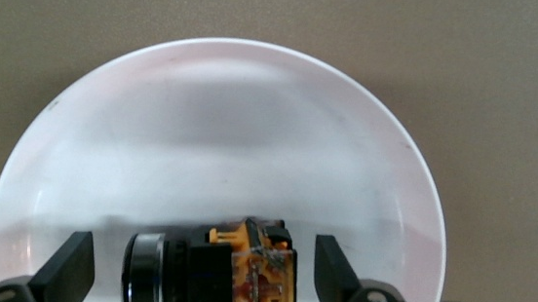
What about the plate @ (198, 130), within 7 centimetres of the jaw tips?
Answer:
yep
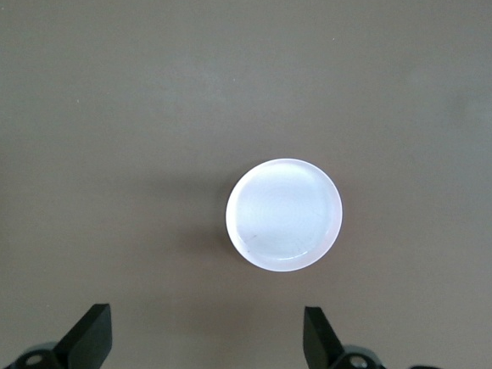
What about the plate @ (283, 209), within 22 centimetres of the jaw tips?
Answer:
nope
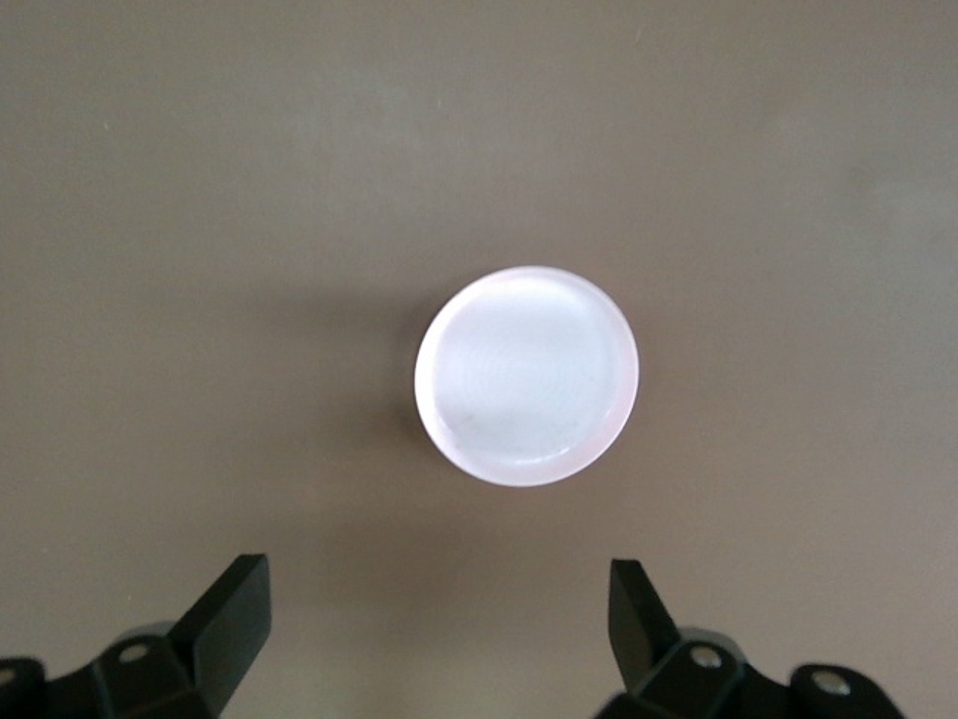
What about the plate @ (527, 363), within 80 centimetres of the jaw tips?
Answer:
yep
